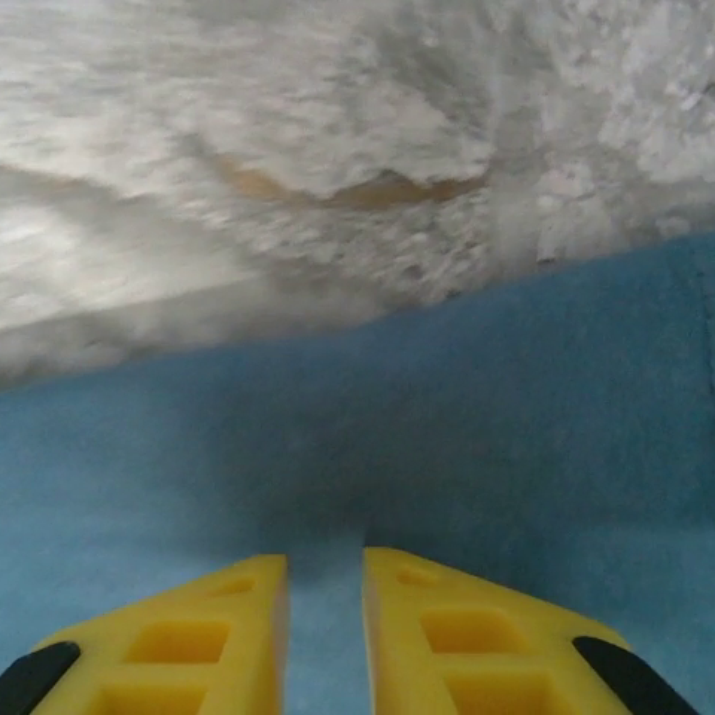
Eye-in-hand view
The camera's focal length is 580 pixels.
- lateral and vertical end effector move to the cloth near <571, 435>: Right by 3.5 centimeters, then up by 2.6 centimeters
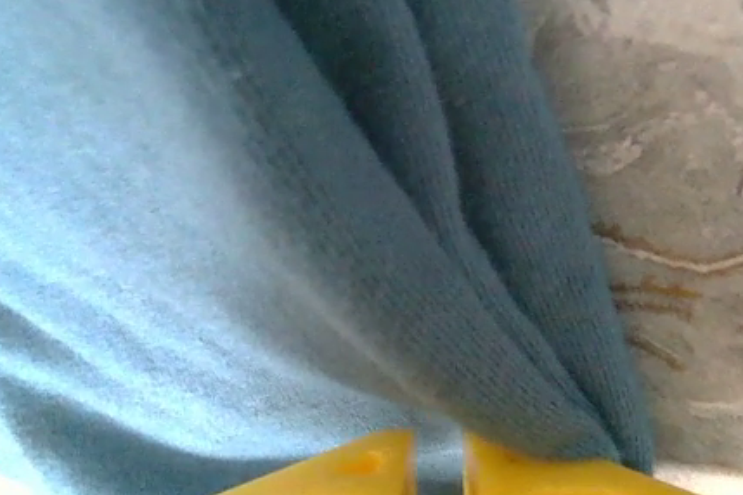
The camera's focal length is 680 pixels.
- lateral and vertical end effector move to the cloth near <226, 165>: Left by 2.3 centimeters, then up by 4.4 centimeters
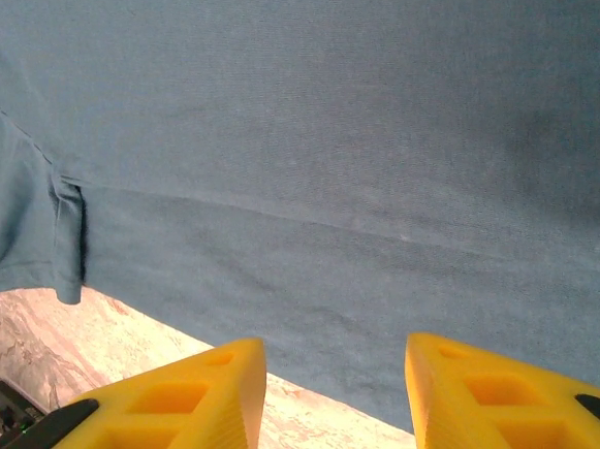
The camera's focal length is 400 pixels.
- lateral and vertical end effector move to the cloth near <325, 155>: Left by 0.3 centimeters, then up by 1.7 centimeters
